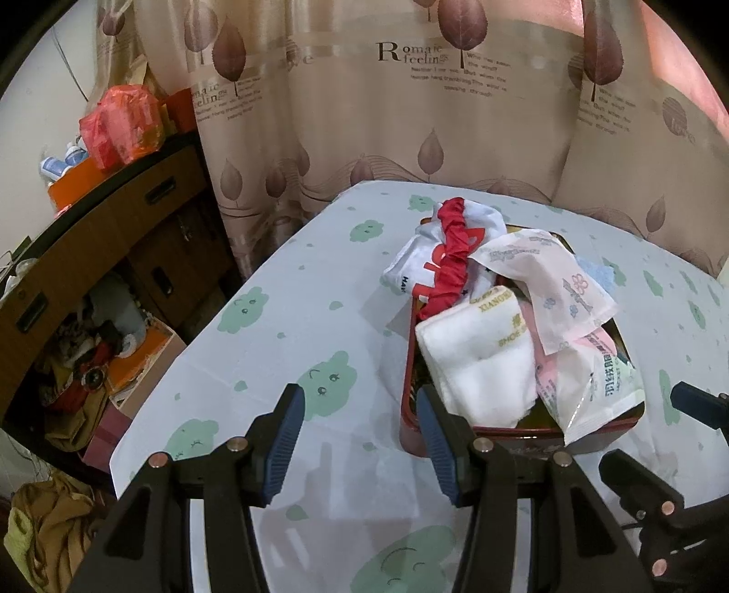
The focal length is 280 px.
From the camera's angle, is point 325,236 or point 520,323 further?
point 325,236

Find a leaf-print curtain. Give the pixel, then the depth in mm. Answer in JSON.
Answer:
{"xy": [410, 114], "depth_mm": 408}

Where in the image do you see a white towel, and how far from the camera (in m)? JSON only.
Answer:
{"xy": [479, 360], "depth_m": 0.149}

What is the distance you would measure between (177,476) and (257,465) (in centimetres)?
2.7

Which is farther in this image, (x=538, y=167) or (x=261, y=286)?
(x=538, y=167)

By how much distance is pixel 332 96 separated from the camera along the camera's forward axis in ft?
1.325

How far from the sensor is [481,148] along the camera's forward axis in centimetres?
40.2

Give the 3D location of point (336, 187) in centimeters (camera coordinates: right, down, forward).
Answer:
(-4.9, -27.5, 56.5)

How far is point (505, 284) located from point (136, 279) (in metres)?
0.778

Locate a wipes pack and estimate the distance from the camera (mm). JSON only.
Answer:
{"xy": [592, 392], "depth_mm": 110}

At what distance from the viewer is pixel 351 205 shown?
440 millimetres

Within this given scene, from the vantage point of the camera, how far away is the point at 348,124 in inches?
17.85

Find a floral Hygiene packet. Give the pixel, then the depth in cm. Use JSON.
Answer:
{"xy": [560, 283], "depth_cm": 13.4}

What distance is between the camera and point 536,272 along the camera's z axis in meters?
0.143

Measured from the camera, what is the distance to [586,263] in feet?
0.540

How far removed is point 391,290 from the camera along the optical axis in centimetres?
27.9

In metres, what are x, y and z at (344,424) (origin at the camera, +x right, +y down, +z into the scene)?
(-0.010, 0.077, 0.185)

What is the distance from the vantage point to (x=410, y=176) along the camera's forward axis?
1.666ft

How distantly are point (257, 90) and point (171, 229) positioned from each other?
1.329 ft

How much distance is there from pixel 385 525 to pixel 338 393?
10.3 centimetres

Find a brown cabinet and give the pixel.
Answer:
(91, 237)

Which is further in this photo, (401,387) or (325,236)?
(325,236)
